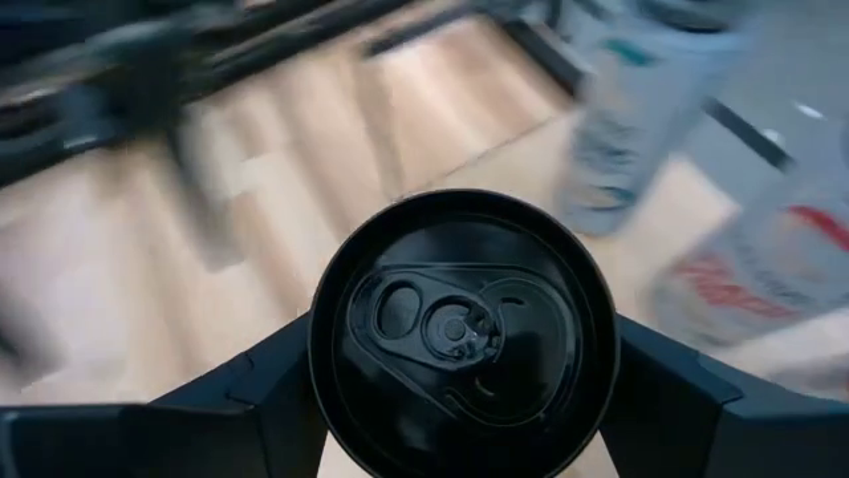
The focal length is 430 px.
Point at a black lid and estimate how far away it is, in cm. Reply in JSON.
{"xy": [464, 349], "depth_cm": 7.7}
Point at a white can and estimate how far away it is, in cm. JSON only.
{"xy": [670, 45], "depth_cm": 16.7}
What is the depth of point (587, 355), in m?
0.08
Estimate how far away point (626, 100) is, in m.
0.20
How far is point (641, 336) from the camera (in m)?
0.08
